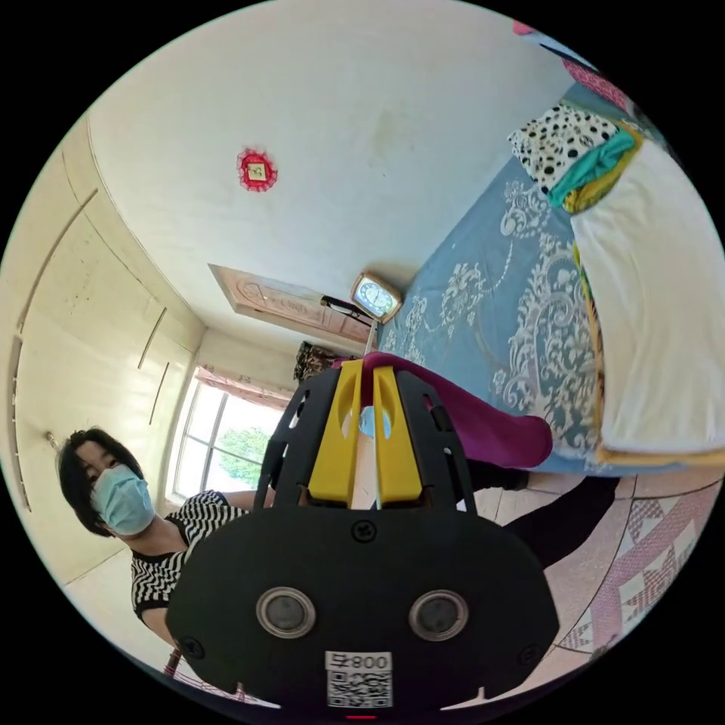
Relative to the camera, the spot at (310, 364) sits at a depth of 3.105 m.
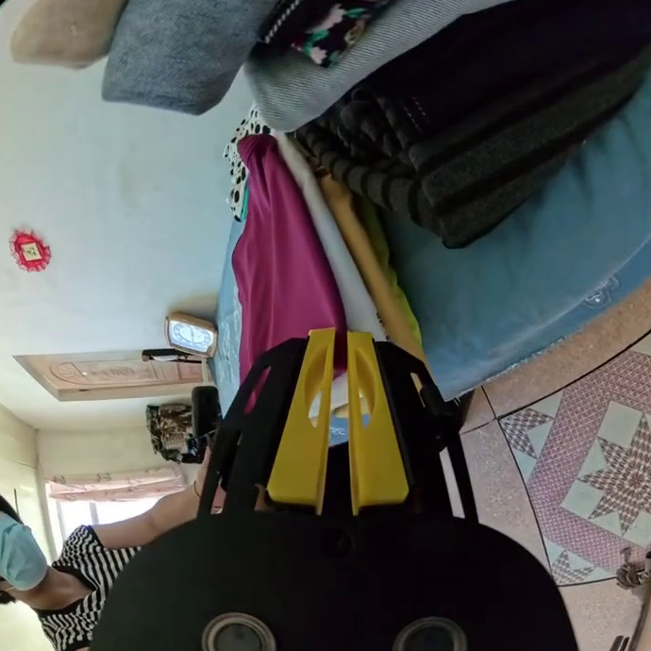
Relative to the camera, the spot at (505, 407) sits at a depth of 0.732 m.
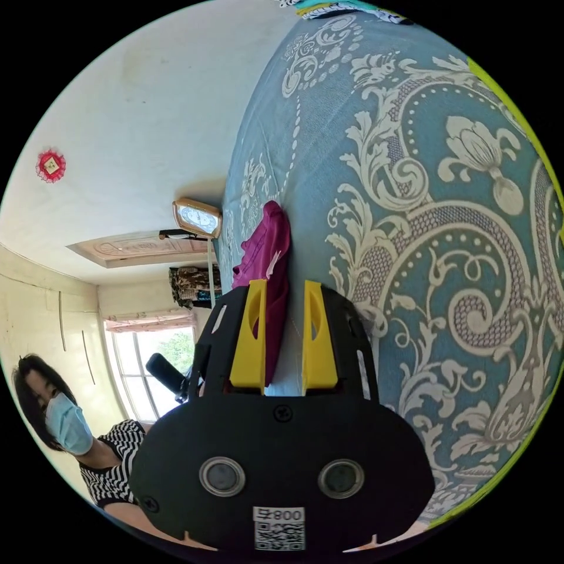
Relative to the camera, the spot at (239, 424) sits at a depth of 0.041 m.
